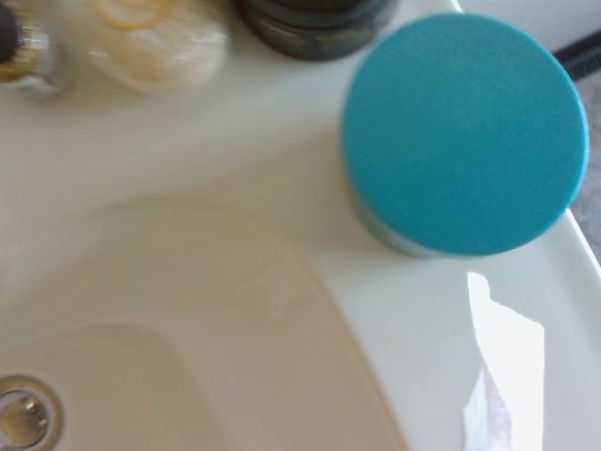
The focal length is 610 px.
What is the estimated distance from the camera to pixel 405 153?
189 millimetres

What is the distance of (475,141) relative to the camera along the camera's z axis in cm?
18.9

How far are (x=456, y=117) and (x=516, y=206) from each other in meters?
0.032

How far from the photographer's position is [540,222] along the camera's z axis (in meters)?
0.188

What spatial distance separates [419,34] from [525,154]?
0.160ft

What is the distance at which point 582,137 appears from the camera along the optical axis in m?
0.188

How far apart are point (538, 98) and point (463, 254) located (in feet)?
0.172

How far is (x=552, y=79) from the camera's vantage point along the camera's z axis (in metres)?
0.190

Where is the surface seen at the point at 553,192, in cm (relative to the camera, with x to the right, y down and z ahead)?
(7.6, -1.0, 18.8)

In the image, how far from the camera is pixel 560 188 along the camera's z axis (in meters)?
0.188

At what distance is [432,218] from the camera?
0.623 ft

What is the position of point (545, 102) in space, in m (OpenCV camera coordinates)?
(0.074, -0.037, 0.189)

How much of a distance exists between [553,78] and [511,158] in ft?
0.089

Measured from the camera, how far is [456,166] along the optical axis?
189mm

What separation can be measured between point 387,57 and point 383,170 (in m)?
0.034

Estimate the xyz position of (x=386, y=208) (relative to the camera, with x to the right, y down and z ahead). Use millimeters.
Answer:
(27, -5, 191)

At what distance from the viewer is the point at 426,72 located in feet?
0.620
